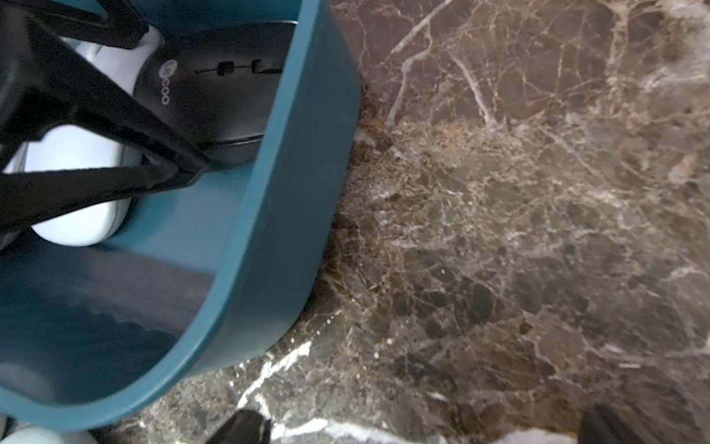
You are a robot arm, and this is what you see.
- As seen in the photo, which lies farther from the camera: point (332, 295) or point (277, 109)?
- point (332, 295)
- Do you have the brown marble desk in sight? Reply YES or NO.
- YES
